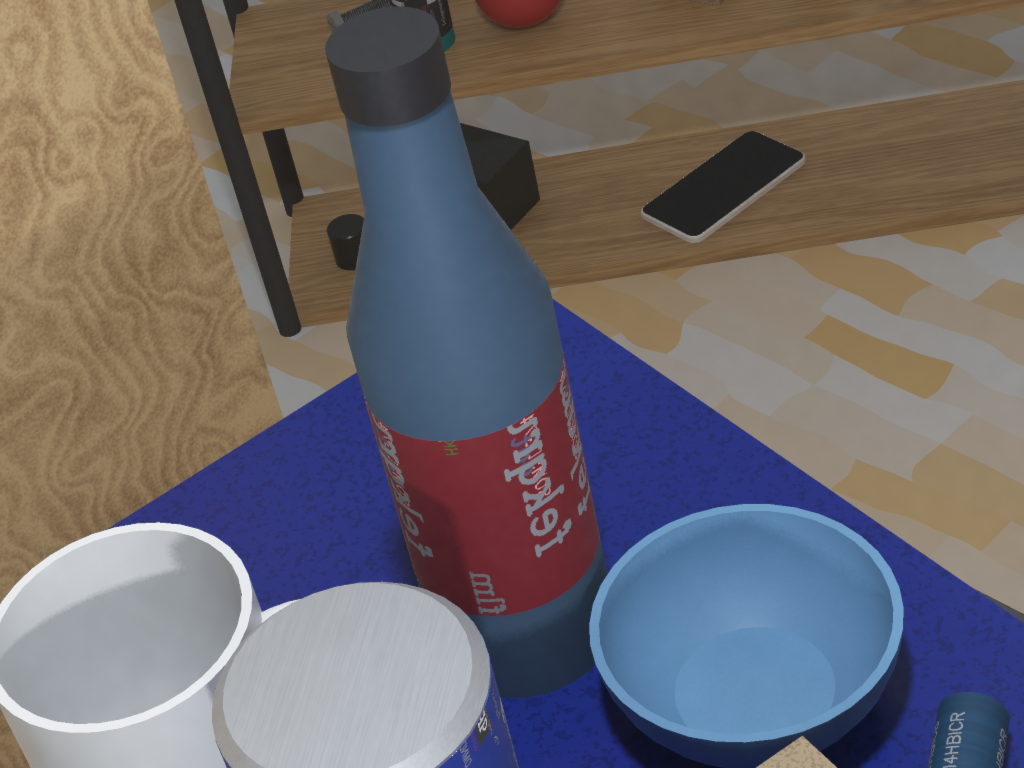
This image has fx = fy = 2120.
- nearer the camera, the bottle @ (463, 367) or the bowl @ (747, 632): The bottle.
- the mug @ (124, 648) z distance from camera: 66.8 cm.
- the point at (929, 221) → the bottle @ (463, 367) length: 142.2 cm.
